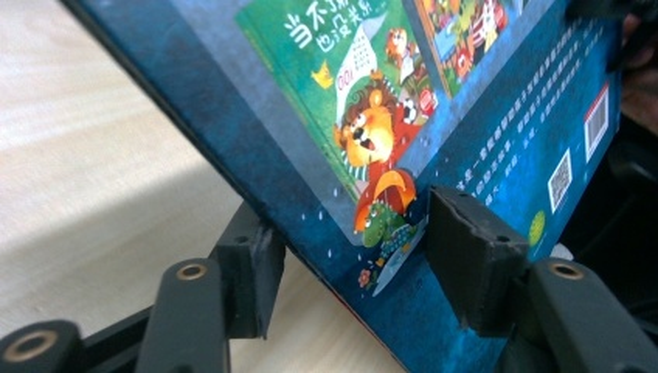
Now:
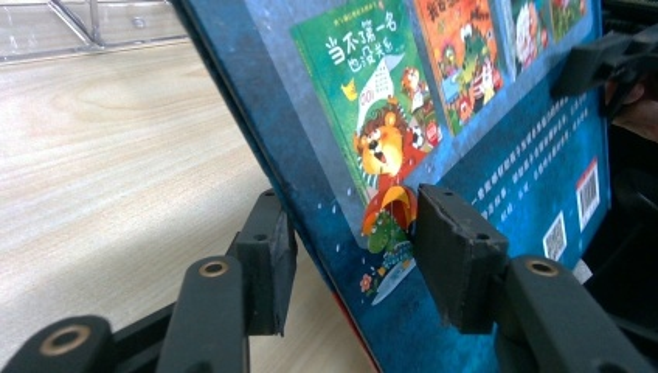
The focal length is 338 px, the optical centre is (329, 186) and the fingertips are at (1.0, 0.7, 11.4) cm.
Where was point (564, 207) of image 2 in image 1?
[571, 143]
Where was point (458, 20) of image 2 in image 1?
out of view
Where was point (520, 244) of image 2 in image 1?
[525, 193]
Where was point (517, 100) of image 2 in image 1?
[523, 37]
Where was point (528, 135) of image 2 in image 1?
[535, 76]
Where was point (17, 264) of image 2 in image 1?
out of view
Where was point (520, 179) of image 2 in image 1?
[526, 126]
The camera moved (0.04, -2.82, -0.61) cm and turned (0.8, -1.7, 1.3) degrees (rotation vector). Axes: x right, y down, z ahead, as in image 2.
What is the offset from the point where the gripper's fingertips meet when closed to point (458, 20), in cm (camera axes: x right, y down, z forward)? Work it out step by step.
Match in image 1: out of view, so can't triangulate
Depth by eye ≈ 12.2 cm
Right of the camera = (x - centre x) * depth / focal length = (458 - 329) * 12.2 / 338 = 4.7 cm
Down from the camera = (y - centre y) * depth / focal length = (20 - 186) * 12.2 / 338 = -6.0 cm
From the fingertips = (right, down, depth) - fingertips = (4.7, -6.0, 12.2) - (1.0, 0.7, 11.4) = (3.7, -6.7, 0.8) cm
Would the fingertips close on that exact spot? no
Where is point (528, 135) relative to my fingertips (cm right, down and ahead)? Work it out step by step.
Match in image 1: (535, 76)
Lens distortion: small
Without the rotation = (535, 76) rotated by (-0.8, 1.7, -1.3) degrees = (545, 74)
Parallax in y = 74 - 135 = -61 px
Pixels from centre = 74 - 186 = -112 px
Depth = (focal length * move down - pixels from centre * move ahead) / parallax = (338 * (-2.82) - (-112) * (-0.61)) / (-61) = (-953.16 - 68.32) / (-61) = -1021.48 / (-61) = 16.7 cm
Right of the camera = (x - centre x) * depth / focal length = (528 - 329) * 16.7 / 338 = 9.8 cm
Down from the camera = (y - centre y) * depth / focal length = (135 - 186) * 16.7 / 338 = -2.5 cm
From the fingertips = (right, down, depth) - fingertips = (9.8, -2.5, 16.7) - (1.0, 0.7, 11.4) = (8.8, -3.2, 5.3) cm
Would the fingertips close on that exact spot? no
